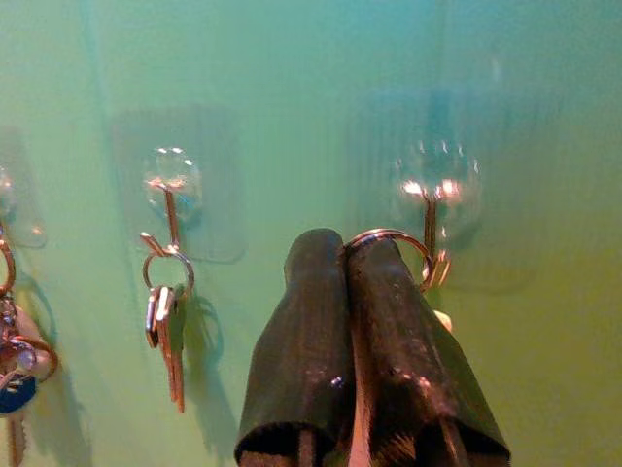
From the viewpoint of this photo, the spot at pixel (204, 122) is fourteen centimetres away.
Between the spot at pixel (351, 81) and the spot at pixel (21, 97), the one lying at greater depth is the spot at pixel (21, 97).
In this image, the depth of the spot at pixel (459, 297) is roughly twelve centimetres.
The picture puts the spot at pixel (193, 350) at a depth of seventeen centimetres.
